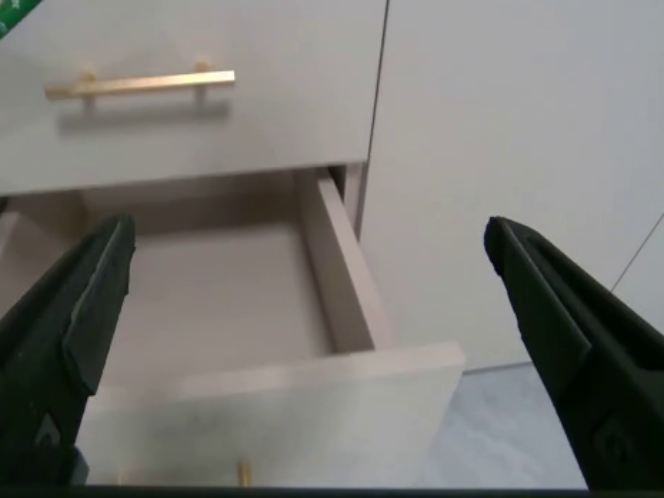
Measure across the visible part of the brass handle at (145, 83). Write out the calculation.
True size ≈ 14.1 cm
Edge pixels: (44, 90), (234, 77)
Size in the image = √((234 - 44)² + (90 - 77)²) = 190 px
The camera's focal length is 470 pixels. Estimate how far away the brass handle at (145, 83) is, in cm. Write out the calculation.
Depth = focal length × true size / size in the image = 470 × 14.1 / 190 = 34.9 cm
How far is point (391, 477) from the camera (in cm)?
39.2
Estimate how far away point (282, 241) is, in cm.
58.6
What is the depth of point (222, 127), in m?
0.404
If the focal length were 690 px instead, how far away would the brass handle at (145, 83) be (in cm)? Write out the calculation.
Depth = focal length × true size / size in the image = 690 × 14.1 / 190 = 51.2 cm
